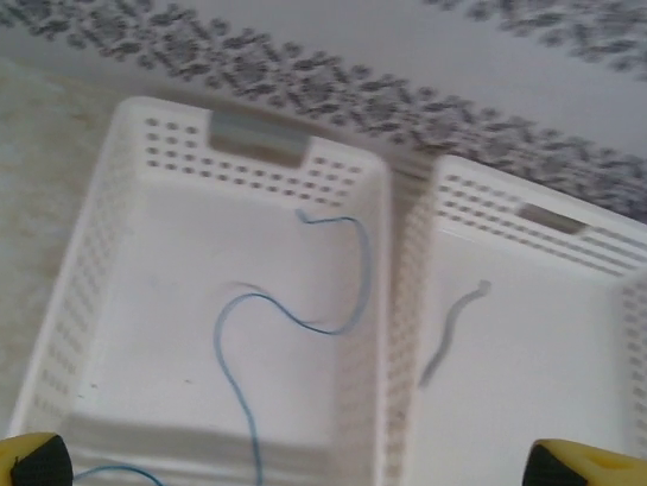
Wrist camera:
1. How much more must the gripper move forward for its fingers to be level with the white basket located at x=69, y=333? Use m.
~0.184 metres
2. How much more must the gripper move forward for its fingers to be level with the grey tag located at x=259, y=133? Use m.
~0.303 metres
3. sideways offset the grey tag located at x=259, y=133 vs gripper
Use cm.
2.8 centimetres to the left
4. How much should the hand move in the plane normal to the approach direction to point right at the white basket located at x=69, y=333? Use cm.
14.5 centimetres to the left; 8.4 centimetres down
